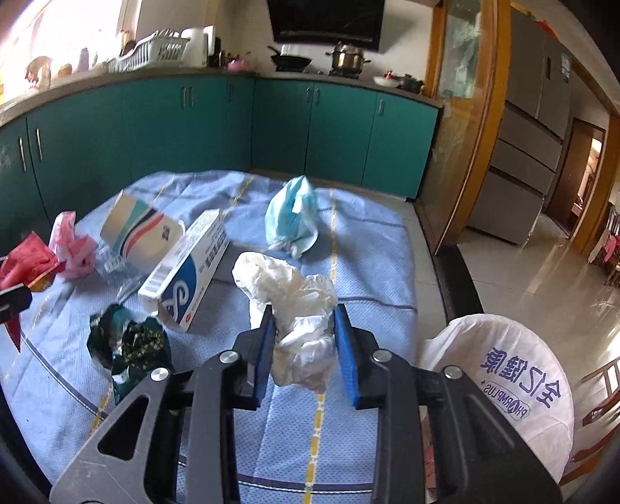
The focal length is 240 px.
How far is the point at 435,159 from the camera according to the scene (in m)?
1.289

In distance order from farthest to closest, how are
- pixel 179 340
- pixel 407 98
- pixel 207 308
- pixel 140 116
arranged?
1. pixel 407 98
2. pixel 140 116
3. pixel 207 308
4. pixel 179 340

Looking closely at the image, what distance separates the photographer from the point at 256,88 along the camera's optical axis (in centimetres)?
135.3

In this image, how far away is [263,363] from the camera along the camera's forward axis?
0.260 ft

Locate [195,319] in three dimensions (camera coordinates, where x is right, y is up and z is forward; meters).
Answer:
(-0.095, -0.058, 0.182)

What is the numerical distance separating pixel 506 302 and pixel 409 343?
1.237 metres

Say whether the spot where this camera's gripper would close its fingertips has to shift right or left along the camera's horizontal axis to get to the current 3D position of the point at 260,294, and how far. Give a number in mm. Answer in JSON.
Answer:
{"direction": "left", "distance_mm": 24}

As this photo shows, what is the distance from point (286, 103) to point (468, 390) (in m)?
1.709

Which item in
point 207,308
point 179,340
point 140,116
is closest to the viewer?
point 179,340

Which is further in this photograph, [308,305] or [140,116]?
[140,116]

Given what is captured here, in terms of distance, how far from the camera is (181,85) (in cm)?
73.6

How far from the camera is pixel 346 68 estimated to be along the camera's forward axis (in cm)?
132.7

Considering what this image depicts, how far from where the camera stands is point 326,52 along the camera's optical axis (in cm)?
131.0

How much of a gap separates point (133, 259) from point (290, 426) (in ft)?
0.626

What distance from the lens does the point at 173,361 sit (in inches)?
5.82

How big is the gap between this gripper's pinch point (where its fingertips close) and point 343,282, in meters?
0.112

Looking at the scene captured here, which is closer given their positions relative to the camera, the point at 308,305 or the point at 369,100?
the point at 308,305

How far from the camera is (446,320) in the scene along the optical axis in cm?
81.6

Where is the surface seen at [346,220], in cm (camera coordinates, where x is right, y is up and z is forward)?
(5.4, 4.3, 32.8)

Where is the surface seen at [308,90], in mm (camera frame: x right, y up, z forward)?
(8, 1056, 1316)

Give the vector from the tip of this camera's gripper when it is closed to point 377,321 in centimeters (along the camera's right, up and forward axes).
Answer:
(6.2, -2.6, 7.2)

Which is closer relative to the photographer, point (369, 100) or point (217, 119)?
point (217, 119)

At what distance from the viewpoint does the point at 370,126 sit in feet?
4.526

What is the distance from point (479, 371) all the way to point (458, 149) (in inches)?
45.01

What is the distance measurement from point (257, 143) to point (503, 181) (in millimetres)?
1786

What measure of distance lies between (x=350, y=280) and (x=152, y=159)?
3.028ft

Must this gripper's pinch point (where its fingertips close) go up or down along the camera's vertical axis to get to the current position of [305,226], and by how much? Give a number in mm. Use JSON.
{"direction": "up", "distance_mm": 63}
